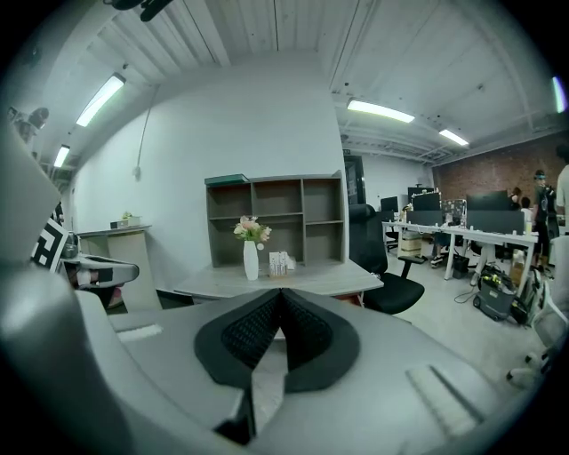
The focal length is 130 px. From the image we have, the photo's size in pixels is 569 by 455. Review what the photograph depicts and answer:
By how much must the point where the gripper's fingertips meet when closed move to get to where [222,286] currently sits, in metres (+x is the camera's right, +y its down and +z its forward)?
(-0.290, 0.253, 0.482)

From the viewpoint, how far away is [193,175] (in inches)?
35.19

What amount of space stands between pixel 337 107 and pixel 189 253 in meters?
2.779

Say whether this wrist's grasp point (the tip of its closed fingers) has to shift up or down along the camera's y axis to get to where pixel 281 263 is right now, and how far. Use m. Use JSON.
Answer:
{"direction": "down", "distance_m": 0.160}

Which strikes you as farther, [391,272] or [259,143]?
[391,272]

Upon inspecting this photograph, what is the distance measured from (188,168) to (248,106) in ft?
2.236

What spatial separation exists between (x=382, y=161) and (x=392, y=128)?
3.966 ft

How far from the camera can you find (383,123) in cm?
191.8

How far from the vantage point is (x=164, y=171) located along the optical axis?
902mm

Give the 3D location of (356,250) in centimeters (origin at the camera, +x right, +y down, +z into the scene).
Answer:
(66.5, 24.1, 113.9)

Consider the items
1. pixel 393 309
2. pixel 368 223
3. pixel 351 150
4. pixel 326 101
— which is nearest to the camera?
pixel 393 309

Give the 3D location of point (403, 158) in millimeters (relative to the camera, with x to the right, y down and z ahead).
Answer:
(3555, -1947, 2985)

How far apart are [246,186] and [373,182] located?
3.578m

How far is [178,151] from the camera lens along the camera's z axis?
885 millimetres

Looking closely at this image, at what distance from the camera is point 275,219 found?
902mm

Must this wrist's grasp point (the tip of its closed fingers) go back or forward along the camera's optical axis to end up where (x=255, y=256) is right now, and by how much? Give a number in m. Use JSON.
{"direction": "forward", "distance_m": 0.560}

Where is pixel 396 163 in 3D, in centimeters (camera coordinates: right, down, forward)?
(323.1, -175.3, 301.0)

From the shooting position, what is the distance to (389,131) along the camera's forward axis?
210.3 cm

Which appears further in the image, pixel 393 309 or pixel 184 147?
pixel 184 147

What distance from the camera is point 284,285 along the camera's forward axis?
1.953 feet

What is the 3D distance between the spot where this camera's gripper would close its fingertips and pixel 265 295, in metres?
0.014

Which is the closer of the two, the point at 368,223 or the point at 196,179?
the point at 196,179

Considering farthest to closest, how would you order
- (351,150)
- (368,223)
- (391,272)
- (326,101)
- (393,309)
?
(351,150)
(391,272)
(368,223)
(326,101)
(393,309)

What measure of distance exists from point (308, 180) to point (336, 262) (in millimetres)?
556

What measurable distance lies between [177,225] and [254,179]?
0.755 meters

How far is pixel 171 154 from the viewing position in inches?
35.00

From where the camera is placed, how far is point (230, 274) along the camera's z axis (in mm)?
736
